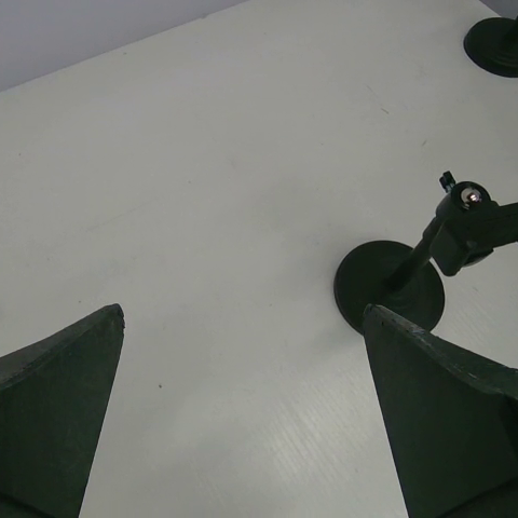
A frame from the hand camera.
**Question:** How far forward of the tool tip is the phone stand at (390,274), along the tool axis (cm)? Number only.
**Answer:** 18

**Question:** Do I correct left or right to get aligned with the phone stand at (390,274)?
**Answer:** right

